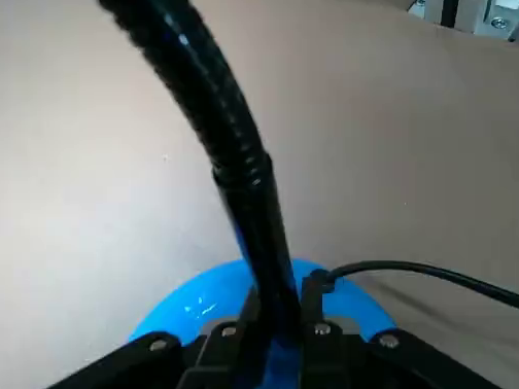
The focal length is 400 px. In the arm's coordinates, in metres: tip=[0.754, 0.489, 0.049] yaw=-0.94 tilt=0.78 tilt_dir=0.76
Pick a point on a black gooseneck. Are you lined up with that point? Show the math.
Black gooseneck: pixel (192, 71)
Going straight down, the gripper lands at: (289, 294)
Error right in the picture ≈ 0.007 m, after correcting for the viewing angle (in raw pixels, the point is left of the landing spot)
Error up in the picture ≈ -0.005 m, after correcting for the viewing angle (in raw pixels, the point is above the landing spot)
Picture right, in the arm's axes = (cos(yaw), sin(yaw)) = (cos(-0.94), sin(-0.94)) = (0.590, -0.808)
Picture up, in the arm's axes = (-sin(yaw), cos(yaw)) = (0.808, 0.590)
Move = error right * picture right + error up * picture up = 0.007 * (0.590, -0.808) + (-0.005) * (0.808, 0.590) = (0.000, -0.009) m
Target = tip + move = (0.754, 0.489) + (0.000, -0.009) = (0.754, 0.480) m
Length of the move = sqrt(0.000^2 + (-0.009)^2) = 0.009 m
Lined up (within 0.02 m)? 0.009 < 0.02, so yes
